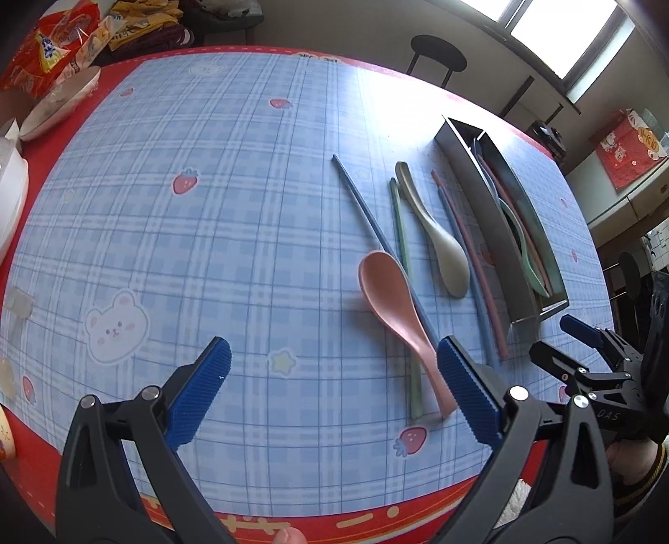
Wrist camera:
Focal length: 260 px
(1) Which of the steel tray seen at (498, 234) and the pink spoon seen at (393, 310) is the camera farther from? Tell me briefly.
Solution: Looks like the steel tray.
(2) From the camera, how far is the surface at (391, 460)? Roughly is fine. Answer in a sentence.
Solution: The camera is 154 mm from the surface at (391, 460).
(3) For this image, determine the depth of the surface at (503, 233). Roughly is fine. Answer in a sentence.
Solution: I'd estimate 229 mm.
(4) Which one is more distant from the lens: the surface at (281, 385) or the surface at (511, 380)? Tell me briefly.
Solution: The surface at (511, 380).
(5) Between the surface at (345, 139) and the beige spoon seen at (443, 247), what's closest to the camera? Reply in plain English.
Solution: The beige spoon seen at (443, 247), by the look of it.
